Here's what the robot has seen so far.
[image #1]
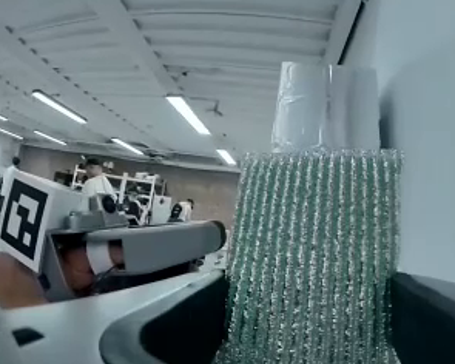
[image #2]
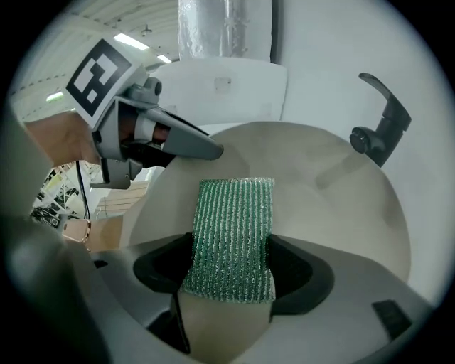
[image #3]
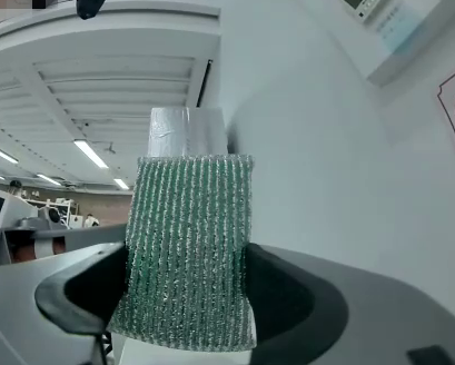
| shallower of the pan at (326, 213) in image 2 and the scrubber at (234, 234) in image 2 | the scrubber |
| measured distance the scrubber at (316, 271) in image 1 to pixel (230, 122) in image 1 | 377.7 centimeters |
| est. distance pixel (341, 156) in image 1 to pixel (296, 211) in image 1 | 3.1 centimeters |
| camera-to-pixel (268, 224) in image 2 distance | 8.5 centimeters |
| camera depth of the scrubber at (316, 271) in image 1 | 8.0 centimeters |
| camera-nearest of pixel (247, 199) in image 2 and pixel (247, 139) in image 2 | pixel (247, 199) in image 2 |
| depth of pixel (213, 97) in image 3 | 121.4 centimeters |
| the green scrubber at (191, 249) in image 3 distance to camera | 8.5 centimeters |
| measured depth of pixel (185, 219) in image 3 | 9.1 centimeters |
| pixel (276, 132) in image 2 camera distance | 15.6 centimeters |
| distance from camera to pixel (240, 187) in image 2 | 10.2 centimeters |
